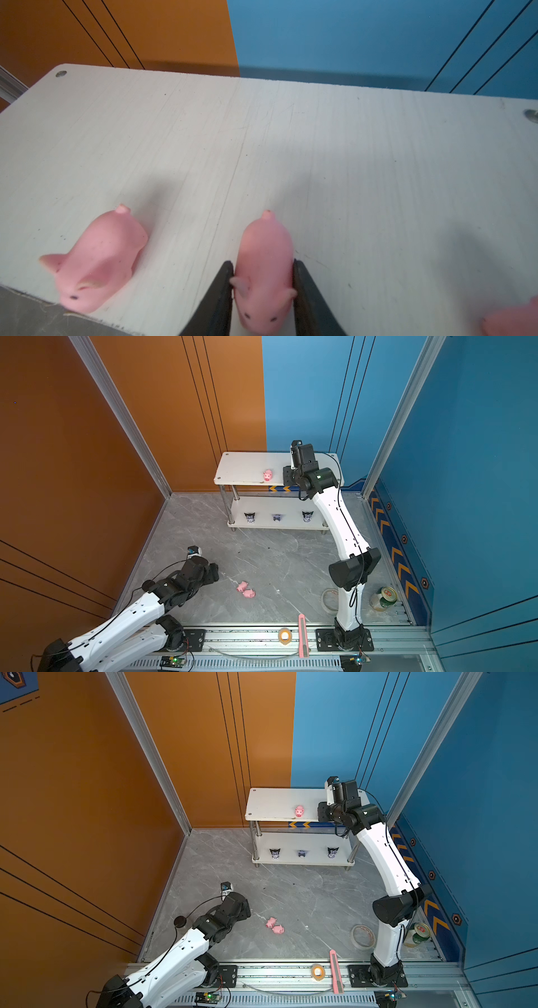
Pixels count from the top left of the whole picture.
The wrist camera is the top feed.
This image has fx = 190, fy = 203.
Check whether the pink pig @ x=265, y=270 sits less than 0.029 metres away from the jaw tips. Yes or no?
Yes.
